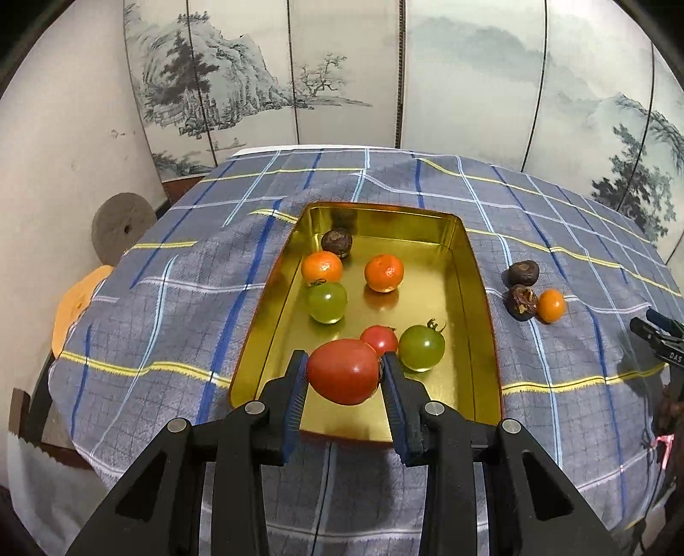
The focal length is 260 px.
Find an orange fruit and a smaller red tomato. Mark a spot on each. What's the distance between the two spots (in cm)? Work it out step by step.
Orange fruit: pixel (383, 273), depth ≈ 24.0 cm
Smaller red tomato: pixel (381, 338), depth ≈ 19.3 cm
Gap in the image plane ≈ 5.3 cm
Depth gap = 24.0 - 19.3 = 4.7 cm
Total distance = √(gap in the image plane² + depth gap²) = √(5.3² + 4.7²) = 7.1 cm
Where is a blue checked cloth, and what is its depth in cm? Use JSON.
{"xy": [153, 352], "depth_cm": 21.2}
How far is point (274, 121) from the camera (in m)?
0.991
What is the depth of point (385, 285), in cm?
24.2
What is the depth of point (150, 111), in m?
0.911
